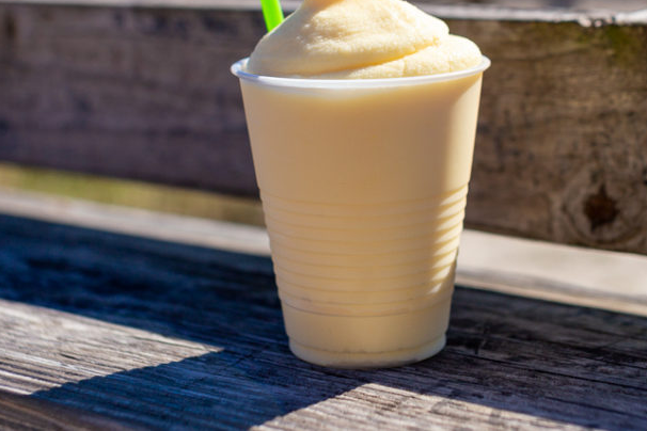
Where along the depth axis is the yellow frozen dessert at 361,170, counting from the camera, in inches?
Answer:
21.0 inches.
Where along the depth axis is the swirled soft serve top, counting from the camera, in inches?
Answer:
21.1 inches.
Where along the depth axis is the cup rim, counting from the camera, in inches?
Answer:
20.6 inches.
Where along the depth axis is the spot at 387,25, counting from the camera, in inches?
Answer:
21.4 inches.
